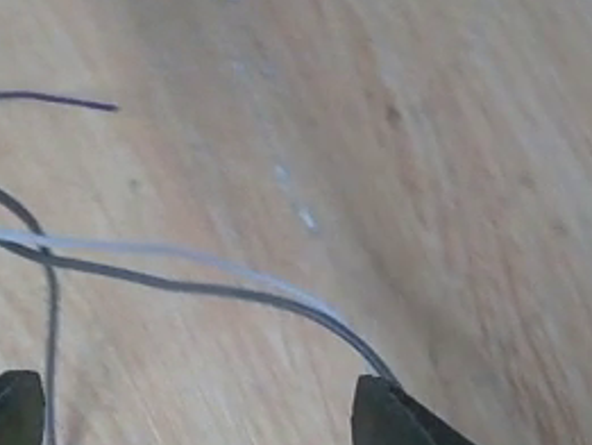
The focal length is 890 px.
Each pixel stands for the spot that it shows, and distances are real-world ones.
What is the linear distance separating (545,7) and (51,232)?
0.17 m

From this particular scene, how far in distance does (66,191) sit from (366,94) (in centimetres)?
9.8

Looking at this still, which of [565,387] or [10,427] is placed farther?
[565,387]

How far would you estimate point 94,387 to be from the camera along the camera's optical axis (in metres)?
0.26

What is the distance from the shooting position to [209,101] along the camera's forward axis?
0.28 metres

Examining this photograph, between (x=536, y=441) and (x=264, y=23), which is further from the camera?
(x=264, y=23)

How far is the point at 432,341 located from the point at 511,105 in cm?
7.6

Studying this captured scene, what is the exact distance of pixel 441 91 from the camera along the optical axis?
279mm

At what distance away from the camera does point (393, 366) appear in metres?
0.26

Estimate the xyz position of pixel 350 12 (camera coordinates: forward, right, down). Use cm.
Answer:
(28.8, 1.7, -6.5)

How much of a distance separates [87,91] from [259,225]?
72mm

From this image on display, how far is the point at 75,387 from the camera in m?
0.26

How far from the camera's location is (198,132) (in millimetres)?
280

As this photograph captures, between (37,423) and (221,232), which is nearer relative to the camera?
(37,423)

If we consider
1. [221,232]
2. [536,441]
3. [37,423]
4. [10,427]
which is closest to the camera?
[10,427]

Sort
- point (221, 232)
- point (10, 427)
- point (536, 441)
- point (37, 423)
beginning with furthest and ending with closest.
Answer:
point (221, 232)
point (536, 441)
point (37, 423)
point (10, 427)

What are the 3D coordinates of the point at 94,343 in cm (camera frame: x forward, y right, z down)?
(26.3, -6.1, 3.7)

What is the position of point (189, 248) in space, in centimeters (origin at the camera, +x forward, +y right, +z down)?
(27.0, -3.3, 0.8)

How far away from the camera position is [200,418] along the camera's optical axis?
25.6 cm

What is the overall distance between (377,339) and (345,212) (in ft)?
0.13

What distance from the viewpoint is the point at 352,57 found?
284 mm

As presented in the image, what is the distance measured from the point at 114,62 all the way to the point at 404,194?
10.2cm

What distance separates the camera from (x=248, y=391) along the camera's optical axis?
25.7 centimetres
